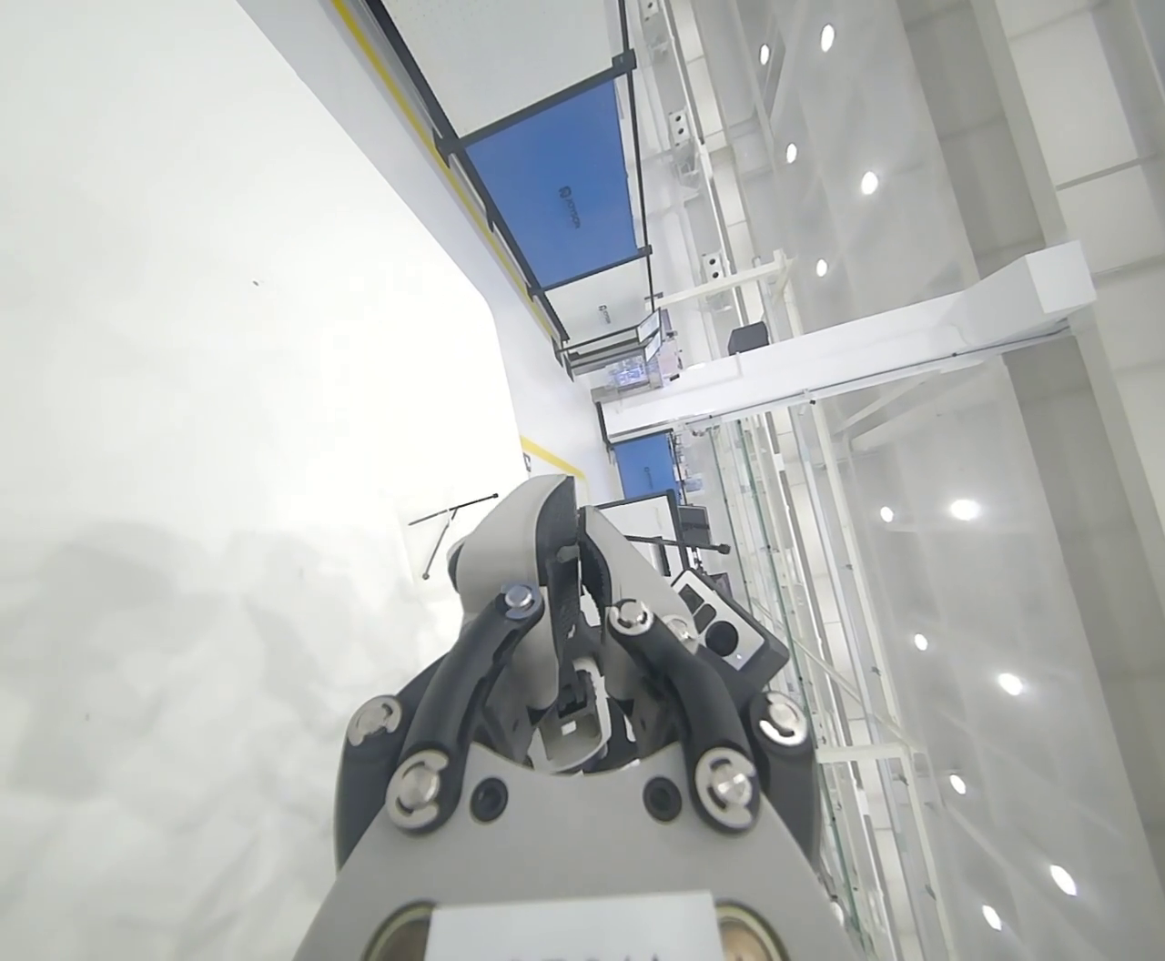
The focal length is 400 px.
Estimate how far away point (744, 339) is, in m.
3.162
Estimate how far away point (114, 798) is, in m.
0.150
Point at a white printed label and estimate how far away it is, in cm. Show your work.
Position in the image: (641, 925)
Endpoints: (430, 926), (716, 926)
Size in the image = 716 - 430 = 286 px
Real size ≈ 3.3 cm
Depth = focal length × real size / size in the image = 400 × 3.3 / 286 = 4.6 cm
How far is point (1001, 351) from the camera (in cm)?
231.4
